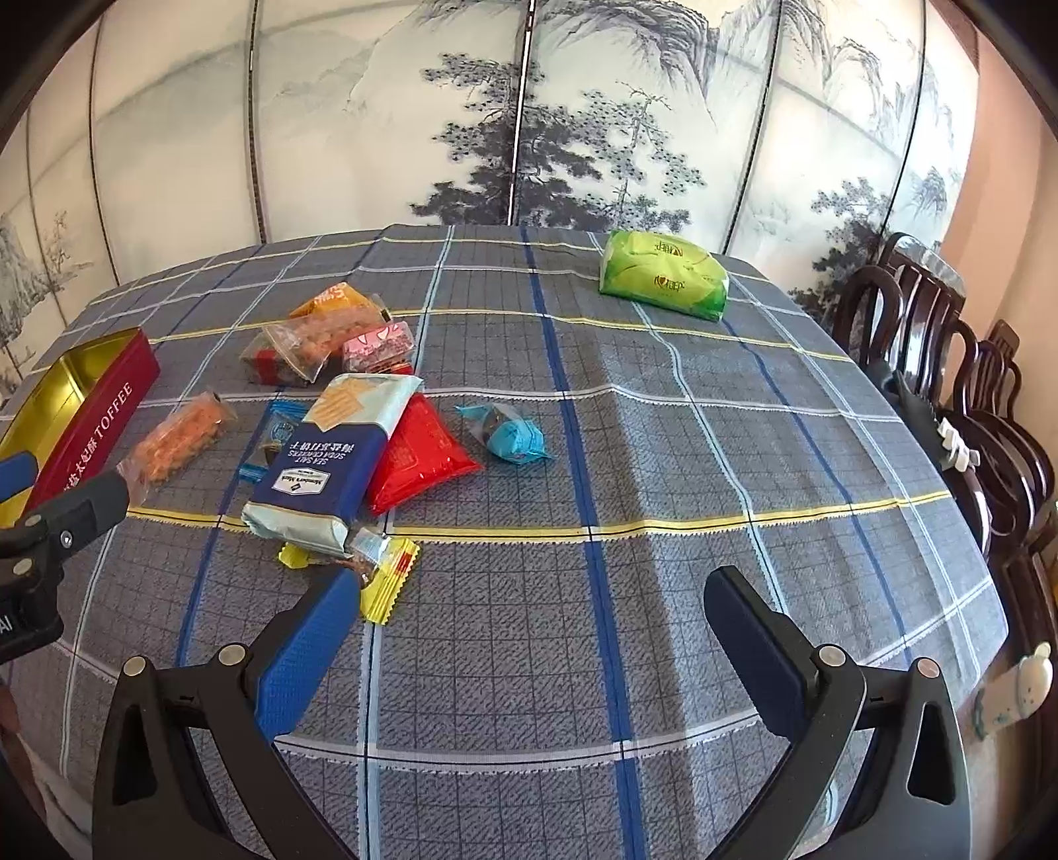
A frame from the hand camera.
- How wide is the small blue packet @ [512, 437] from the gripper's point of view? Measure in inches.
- About 1.0 inches.
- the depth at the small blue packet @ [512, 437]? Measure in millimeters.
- About 210 millimeters.
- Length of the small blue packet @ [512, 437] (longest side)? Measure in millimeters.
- About 48 millimeters.
